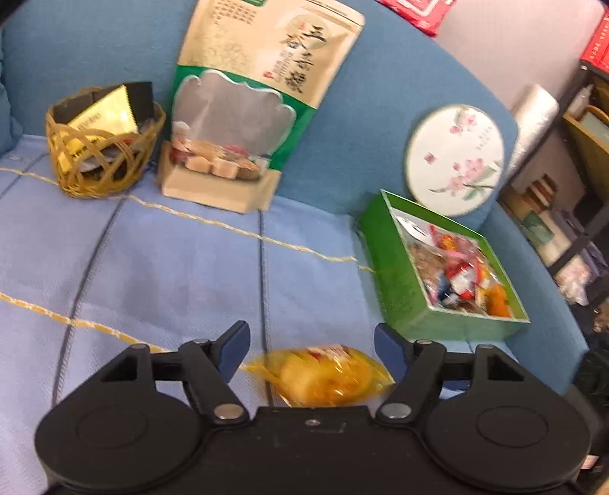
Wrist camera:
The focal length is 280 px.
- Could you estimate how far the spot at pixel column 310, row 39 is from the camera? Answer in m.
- approximately 0.248 metres
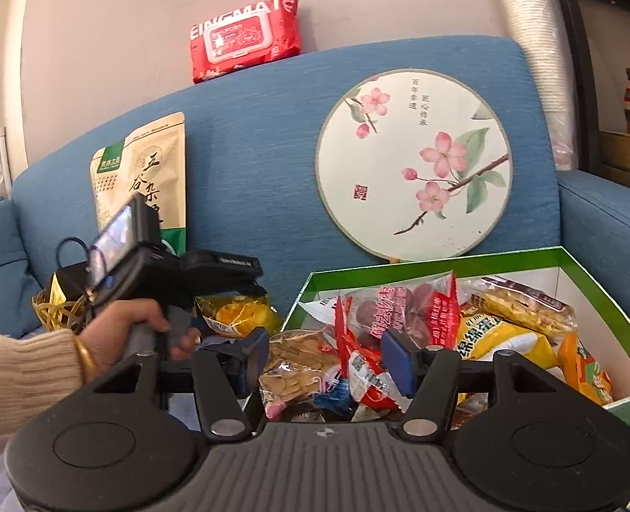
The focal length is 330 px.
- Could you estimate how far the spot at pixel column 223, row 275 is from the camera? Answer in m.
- approximately 0.299 metres
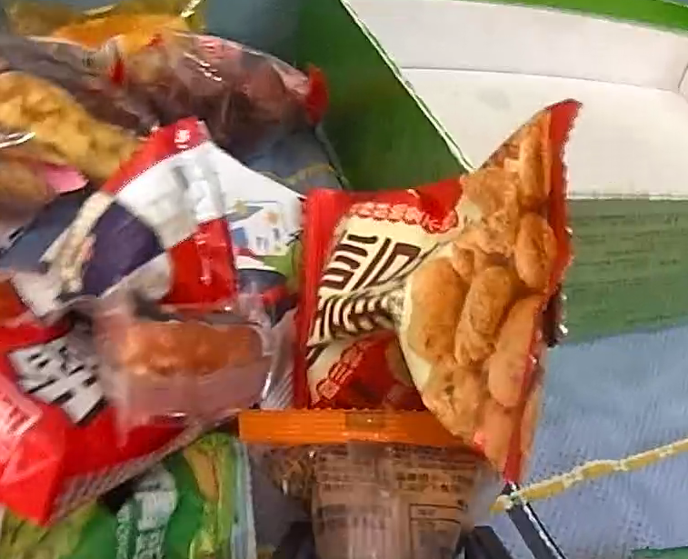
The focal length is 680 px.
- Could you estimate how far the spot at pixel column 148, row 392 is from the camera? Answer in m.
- approximately 0.134 metres
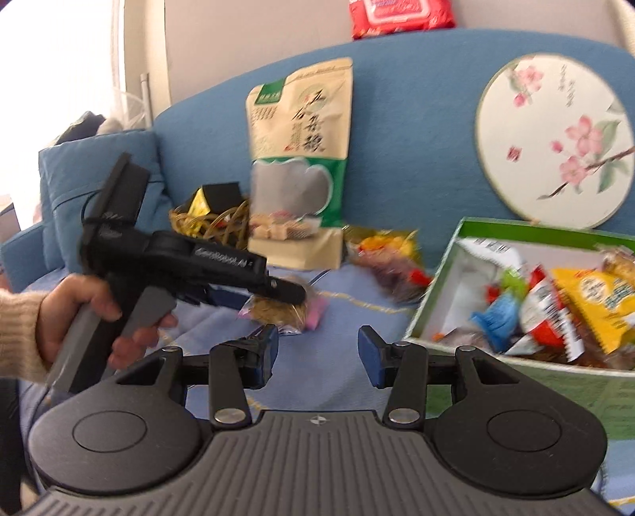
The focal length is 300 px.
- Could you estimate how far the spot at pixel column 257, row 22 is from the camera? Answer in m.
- approximately 0.478 metres
